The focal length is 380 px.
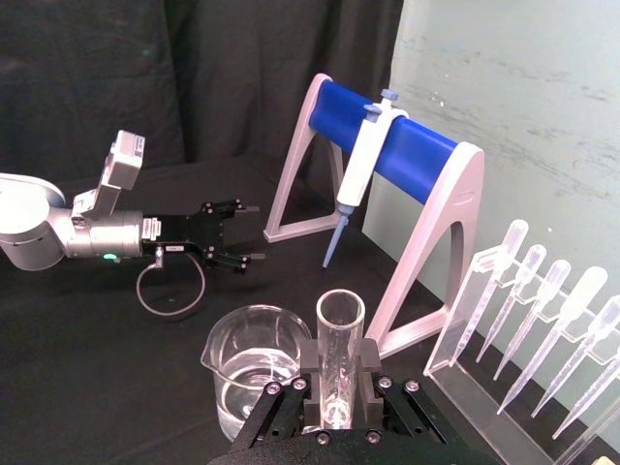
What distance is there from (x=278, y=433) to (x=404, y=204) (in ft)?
3.129

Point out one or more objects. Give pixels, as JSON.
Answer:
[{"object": "beaker", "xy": [254, 372]}, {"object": "test tube", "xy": [339, 339]}]

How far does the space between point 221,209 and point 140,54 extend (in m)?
0.420

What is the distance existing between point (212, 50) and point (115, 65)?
0.193 meters

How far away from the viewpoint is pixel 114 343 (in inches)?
18.52

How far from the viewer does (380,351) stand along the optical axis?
0.481 meters

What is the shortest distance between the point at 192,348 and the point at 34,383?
17.0 centimetres

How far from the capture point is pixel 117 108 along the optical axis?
0.758 m

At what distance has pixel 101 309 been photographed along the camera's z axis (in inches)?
20.11

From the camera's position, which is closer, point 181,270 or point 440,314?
point 440,314

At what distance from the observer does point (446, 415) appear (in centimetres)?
43.4

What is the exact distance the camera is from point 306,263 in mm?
642

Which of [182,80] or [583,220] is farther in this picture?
[182,80]

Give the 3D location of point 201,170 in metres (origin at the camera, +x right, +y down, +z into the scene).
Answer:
(-0.247, -0.144, 0.877)

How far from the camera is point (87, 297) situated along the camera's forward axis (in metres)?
0.526

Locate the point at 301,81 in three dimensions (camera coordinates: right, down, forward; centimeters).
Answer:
(-1.8, -35.6, 89.3)

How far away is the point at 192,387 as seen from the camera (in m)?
0.434

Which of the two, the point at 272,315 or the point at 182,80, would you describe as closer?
the point at 272,315
